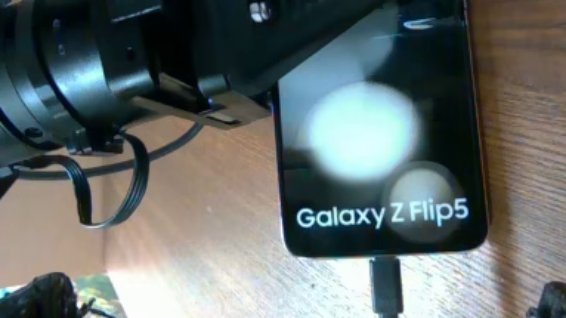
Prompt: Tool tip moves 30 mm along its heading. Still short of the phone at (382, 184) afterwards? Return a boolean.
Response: true

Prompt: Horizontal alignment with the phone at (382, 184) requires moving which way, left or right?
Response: right

